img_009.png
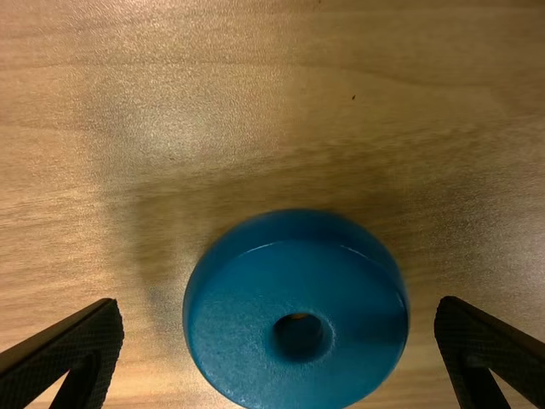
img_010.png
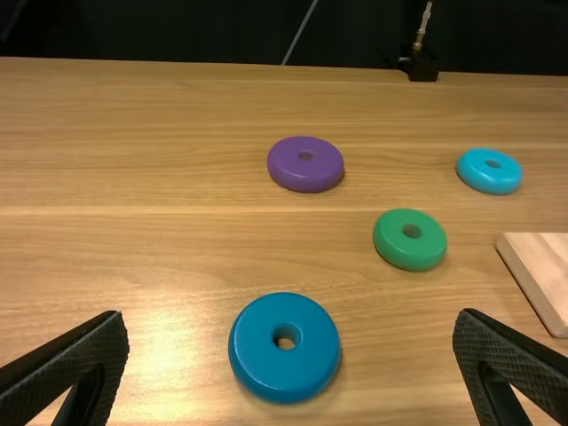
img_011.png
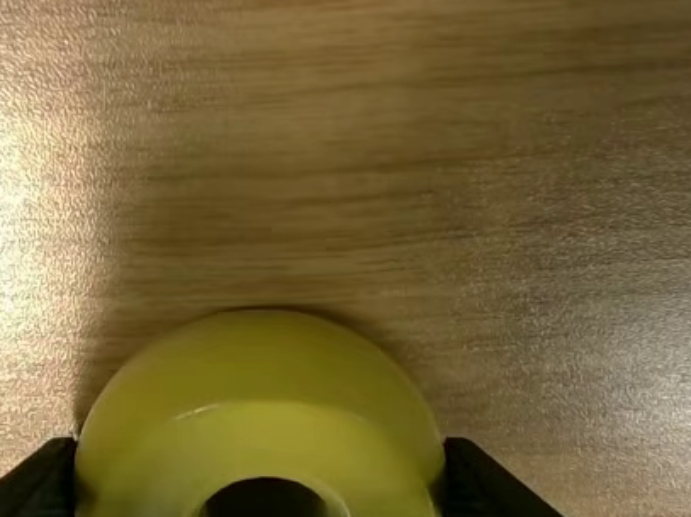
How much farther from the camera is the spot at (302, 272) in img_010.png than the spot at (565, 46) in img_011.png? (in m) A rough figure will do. 0.18m
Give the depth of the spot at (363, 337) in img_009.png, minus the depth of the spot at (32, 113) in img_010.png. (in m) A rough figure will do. -0.32m
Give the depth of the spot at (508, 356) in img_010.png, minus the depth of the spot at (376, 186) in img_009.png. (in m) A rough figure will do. -0.03m
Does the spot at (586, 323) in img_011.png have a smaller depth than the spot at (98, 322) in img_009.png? No
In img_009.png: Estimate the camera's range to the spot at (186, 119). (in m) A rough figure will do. 0.09m
